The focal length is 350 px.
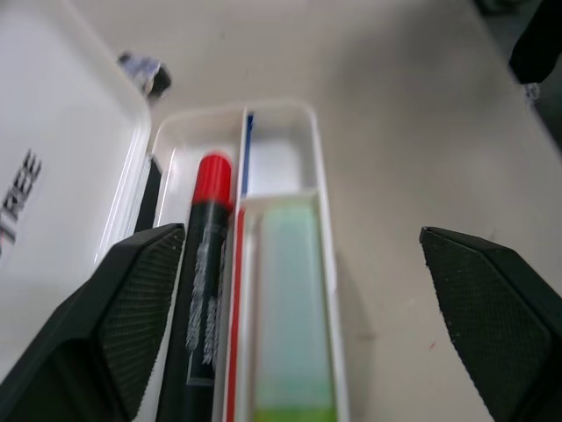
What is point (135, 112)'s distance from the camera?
0.162 metres

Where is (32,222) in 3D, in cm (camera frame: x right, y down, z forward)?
(-7.7, 0.3, 10.7)

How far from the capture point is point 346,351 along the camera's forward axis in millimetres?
132

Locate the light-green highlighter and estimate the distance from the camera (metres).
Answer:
(295,309), 0.144 metres

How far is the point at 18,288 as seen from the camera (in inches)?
3.88

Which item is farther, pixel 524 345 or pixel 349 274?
pixel 349 274

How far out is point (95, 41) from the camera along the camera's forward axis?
141mm

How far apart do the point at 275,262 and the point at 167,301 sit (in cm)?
7.4

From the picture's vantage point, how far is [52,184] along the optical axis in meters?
0.116

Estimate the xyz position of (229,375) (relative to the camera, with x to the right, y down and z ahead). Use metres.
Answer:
(-0.019, 0.062, 0.131)

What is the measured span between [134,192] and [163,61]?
0.169 m

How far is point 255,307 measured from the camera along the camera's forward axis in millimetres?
147

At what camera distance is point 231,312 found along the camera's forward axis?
0.145 metres

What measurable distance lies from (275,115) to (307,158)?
0.041m

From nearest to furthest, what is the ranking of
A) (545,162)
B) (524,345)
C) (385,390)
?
(524,345)
(385,390)
(545,162)

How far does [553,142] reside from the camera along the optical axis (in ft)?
0.569

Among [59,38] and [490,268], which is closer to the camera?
[490,268]
